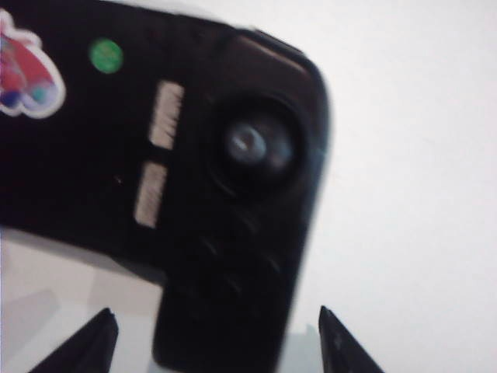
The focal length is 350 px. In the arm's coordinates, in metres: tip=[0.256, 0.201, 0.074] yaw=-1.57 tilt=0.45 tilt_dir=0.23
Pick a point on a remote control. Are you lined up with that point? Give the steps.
Remote control: pixel (163, 135)
Where the gripper would land: (224, 312)
Error right in the image ≈ -0.021 m
Error up in the image ≈ 0.050 m
Image right, in the arm's axes = (cos(yaw), sin(yaw)) = (cos(-1.57), sin(-1.57)) = (0.001, -1.000)
Image up, in the arm's axes = (-sin(yaw), cos(yaw)) = (1.000, 0.001)
Move = error right × image right + error up × image up = -0.021 × (0.001, -1.000) + 0.050 × (1.000, 0.001) = (0.050, 0.021) m
Goal = tip + move = (0.256, 0.201) + (0.050, 0.021) = (0.306, 0.222) m
Length of the move = √(0.050² + 0.021²) = 0.054 m
Lined up (within 0.02 m)? 0.054 ≥ 0.02, so no
